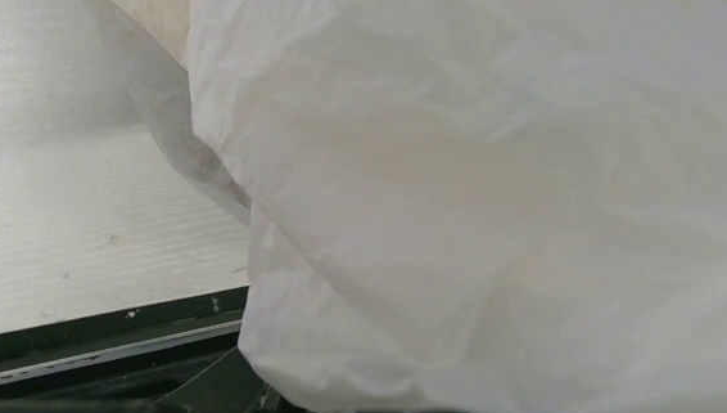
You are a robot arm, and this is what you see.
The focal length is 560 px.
Estimate depth: the spot at (98, 197).
209 millimeters

Give an estimate of the distance between the spot at (17, 90) and the spot at (19, 323).
101 millimeters

Is the gap between the camera and the spot at (183, 279) smaller than 400 millimeters? (Y/N)
Y

